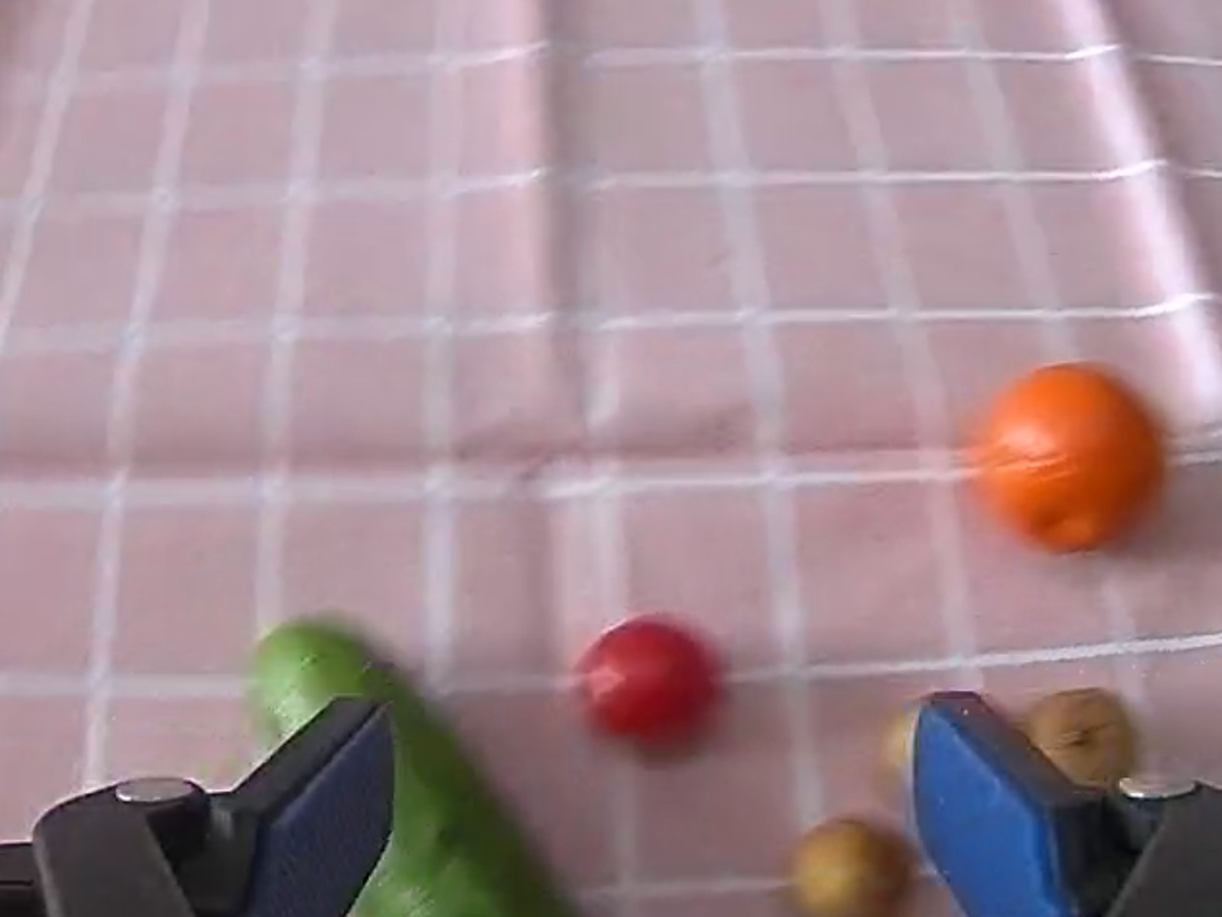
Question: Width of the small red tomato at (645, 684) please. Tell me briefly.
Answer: The small red tomato at (645, 684): about 28 mm.

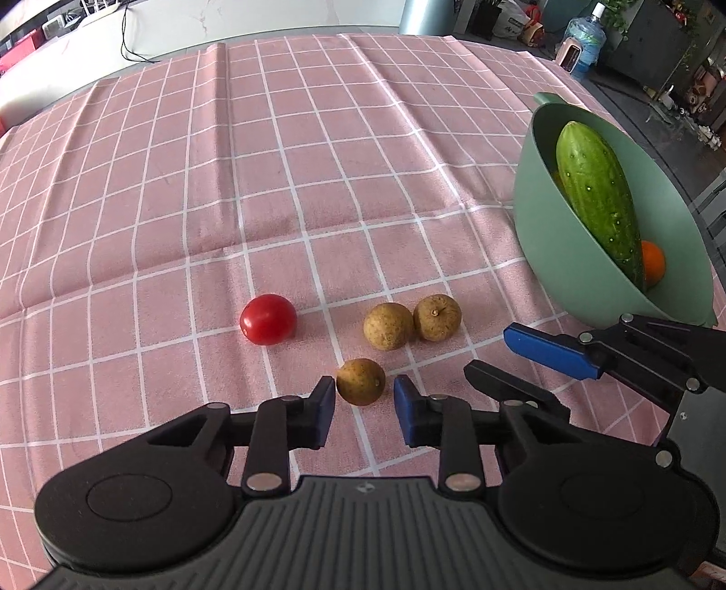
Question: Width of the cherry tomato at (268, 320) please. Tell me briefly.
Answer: The cherry tomato at (268, 320): about 29 mm.

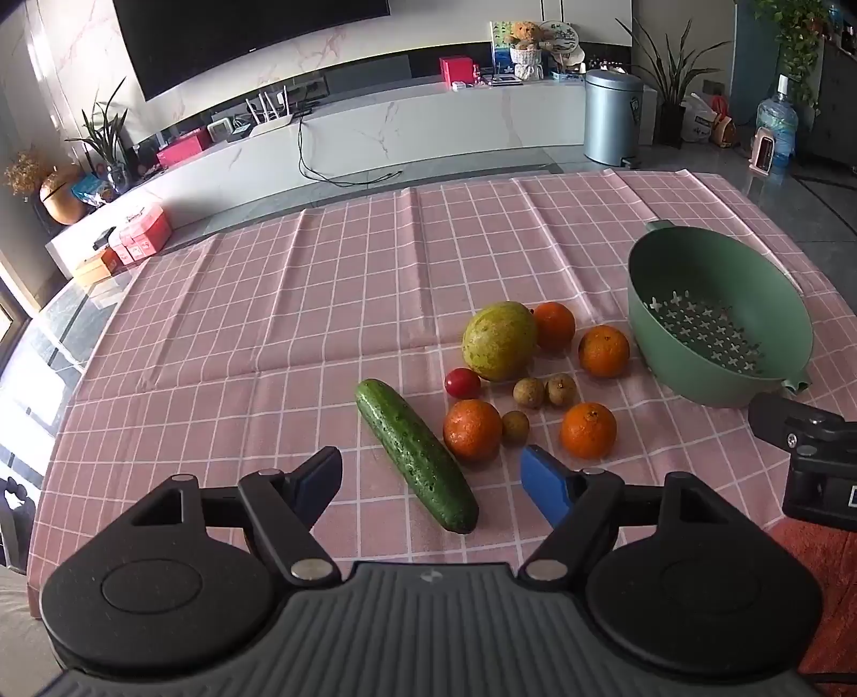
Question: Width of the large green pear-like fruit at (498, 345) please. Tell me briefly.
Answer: The large green pear-like fruit at (498, 345): about 57 mm.

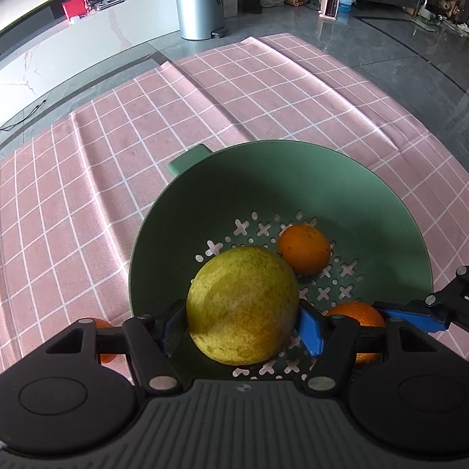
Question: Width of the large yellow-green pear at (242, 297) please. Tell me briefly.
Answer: The large yellow-green pear at (242, 297): about 54 mm.

